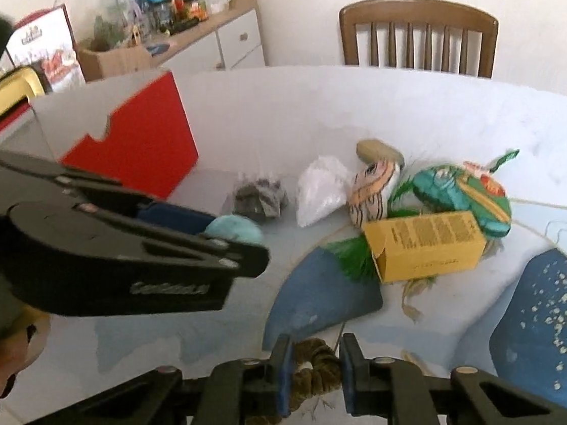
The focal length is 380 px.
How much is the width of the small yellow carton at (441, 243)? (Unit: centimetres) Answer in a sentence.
The small yellow carton at (441, 243) is approximately 4.2 cm in width.
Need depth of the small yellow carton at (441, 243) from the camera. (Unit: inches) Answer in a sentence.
The camera sees the small yellow carton at (441, 243) at a depth of 9.1 in.
